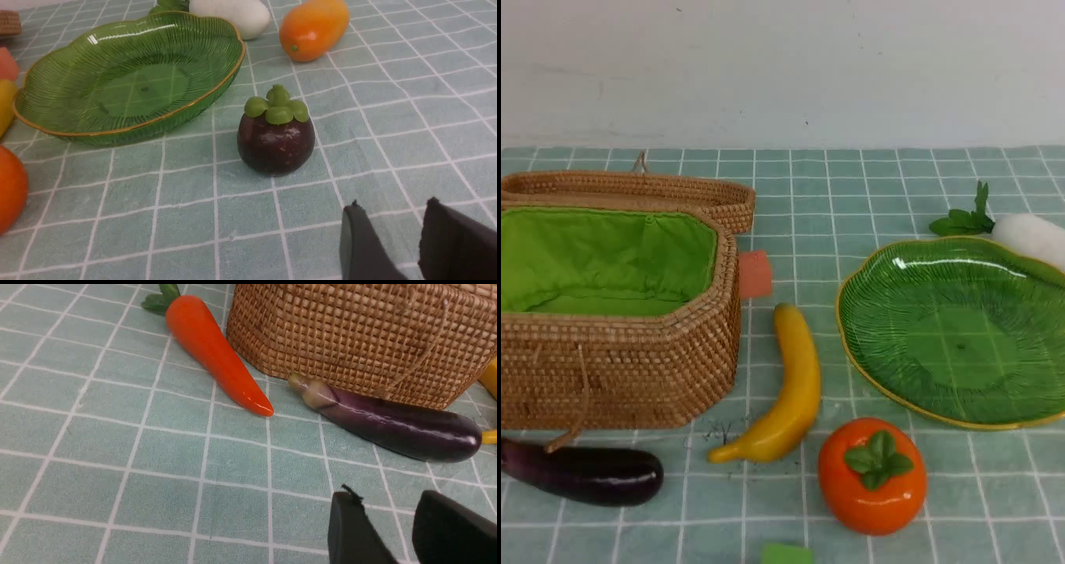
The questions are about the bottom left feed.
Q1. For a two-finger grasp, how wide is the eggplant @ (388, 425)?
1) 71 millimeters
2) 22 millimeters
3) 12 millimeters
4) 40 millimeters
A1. 4

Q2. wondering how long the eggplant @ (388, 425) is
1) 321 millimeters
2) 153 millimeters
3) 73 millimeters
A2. 2

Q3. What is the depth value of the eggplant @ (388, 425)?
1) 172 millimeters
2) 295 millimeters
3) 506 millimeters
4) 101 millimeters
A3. 2

